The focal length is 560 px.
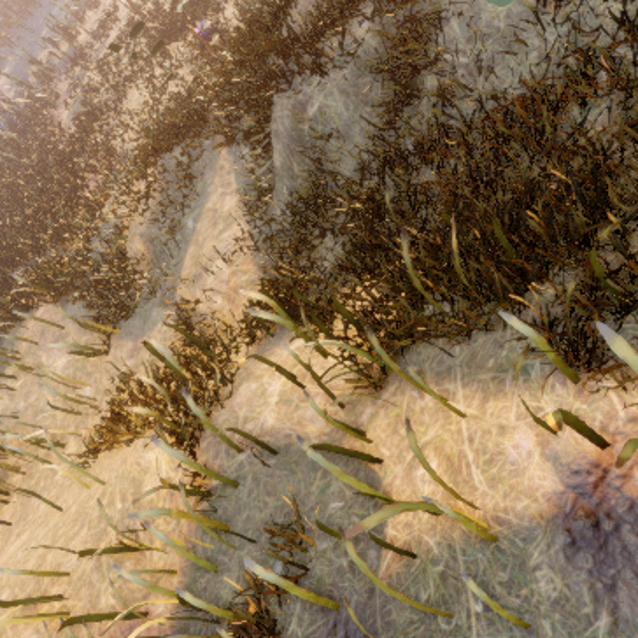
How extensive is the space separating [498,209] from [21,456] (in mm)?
11226

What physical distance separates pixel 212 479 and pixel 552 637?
164 inches

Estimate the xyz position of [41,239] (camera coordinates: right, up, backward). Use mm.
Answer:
(-6822, 1989, -14759)

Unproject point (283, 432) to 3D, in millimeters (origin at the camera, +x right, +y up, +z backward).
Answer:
(-353, -1211, -6085)

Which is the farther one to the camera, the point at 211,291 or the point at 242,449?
the point at 211,291

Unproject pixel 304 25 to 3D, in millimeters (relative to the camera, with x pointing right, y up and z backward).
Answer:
(-170, 4094, -7848)

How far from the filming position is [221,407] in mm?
6872

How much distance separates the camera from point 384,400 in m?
4.90

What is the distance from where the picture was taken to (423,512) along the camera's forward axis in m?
4.09

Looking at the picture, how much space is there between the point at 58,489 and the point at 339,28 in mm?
8866

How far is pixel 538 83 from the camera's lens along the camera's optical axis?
213 inches

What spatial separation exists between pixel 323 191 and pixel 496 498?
5356mm

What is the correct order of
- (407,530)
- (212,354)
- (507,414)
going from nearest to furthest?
1. (507,414)
2. (407,530)
3. (212,354)

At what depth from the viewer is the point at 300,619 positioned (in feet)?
15.0

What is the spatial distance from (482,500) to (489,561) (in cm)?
39

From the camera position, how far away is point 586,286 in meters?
3.86

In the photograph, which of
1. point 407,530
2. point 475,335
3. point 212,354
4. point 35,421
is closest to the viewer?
point 407,530

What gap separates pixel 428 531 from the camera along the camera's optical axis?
12.9 ft

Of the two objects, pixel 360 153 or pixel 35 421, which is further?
pixel 35 421

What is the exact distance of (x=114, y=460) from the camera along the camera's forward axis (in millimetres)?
9179

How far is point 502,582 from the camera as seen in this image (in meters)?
3.28

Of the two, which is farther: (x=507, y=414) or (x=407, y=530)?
(x=407, y=530)

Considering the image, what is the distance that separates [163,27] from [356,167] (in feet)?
36.5
